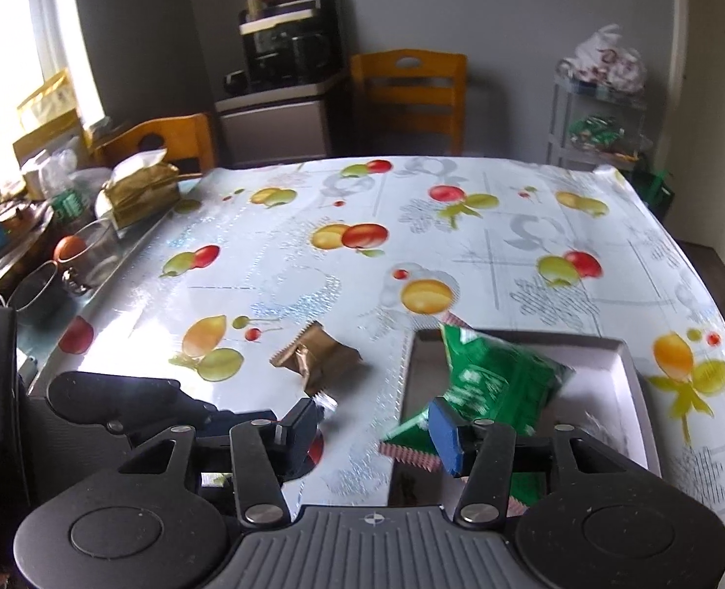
Q: Depth ordering question: the point at [661, 352] in front of the point at [555, 37] relative to the camera?
A. Yes
B. No
A: A
Q: how far away is the point at [661, 352] from the point at [252, 111]
A. 1263 mm
B. 766 mm
A: A
Q: camera to the point at [417, 293] distance pls
A. 381 mm
B. 547 mm
C. 786 mm
A: A
